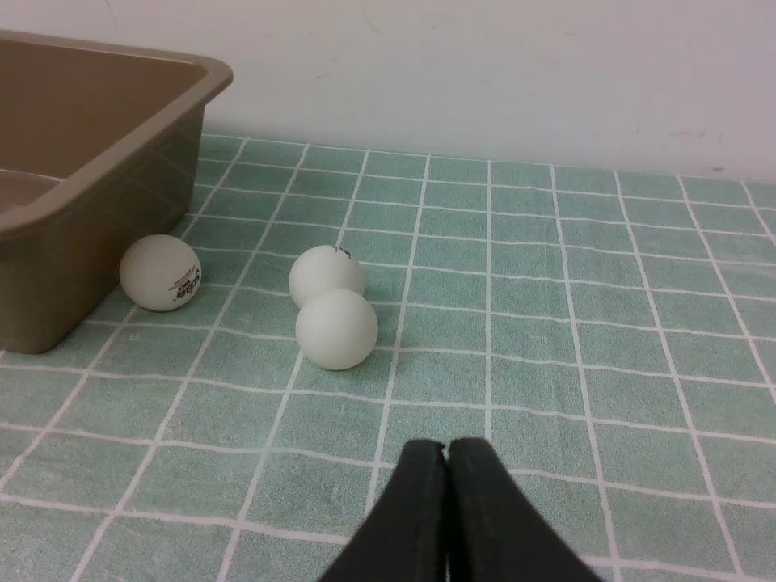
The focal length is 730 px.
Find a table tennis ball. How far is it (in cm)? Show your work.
Location: (161, 269)
Edge pixels: (120, 272), (200, 272)
Size in pixels = 200 - 120 = 80 px
True size ~ 4.0 cm
Depth = focal length * true size / size in pixels = 730 * 4.0 / 80 = 36.5 cm
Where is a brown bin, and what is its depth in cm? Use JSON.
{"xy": [46, 126], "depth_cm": 47.8}
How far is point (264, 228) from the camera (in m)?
0.479
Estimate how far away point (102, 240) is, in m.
0.372
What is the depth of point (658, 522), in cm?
29.5
